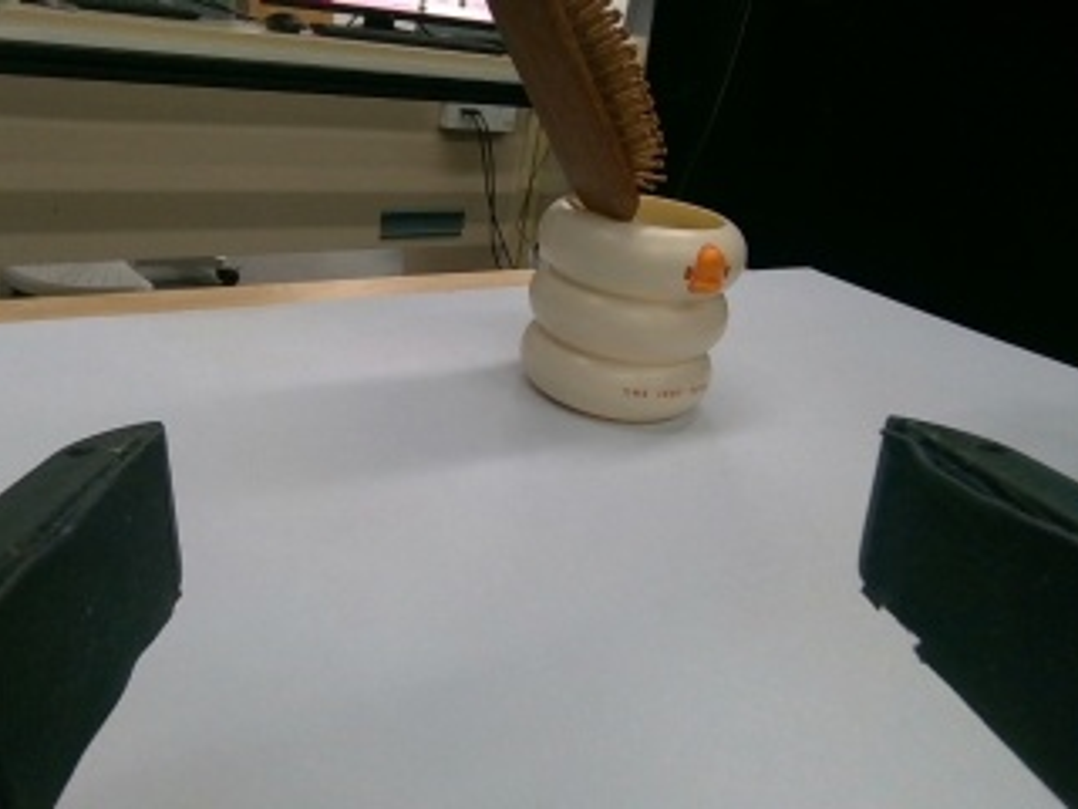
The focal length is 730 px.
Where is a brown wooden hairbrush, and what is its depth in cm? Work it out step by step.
Pixel: (567, 42)
Endpoints: (539, 119), (640, 73)
Apparent size = sqrt((640 - 539)^2 + (119 - 73)^2) = 111 px
Physical size: about 4.7 cm
Depth = focal length * physical size / apparent size = 730 * 4.7 / 111 = 30.9 cm
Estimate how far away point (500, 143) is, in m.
1.669
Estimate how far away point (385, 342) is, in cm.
43.7
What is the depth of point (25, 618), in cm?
6.2
